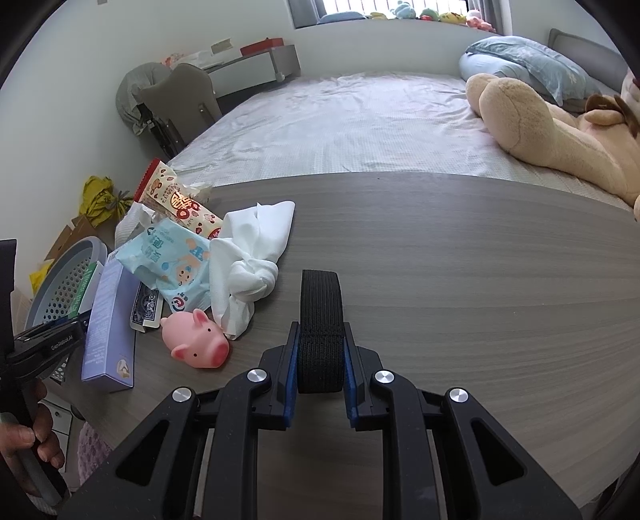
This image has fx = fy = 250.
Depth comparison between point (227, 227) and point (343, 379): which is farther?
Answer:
Point (227, 227)
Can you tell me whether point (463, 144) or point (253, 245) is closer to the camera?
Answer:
Point (253, 245)
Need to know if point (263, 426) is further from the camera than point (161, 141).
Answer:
No
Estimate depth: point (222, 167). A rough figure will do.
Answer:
21 in
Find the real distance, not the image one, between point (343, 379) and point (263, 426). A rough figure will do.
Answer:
2 in
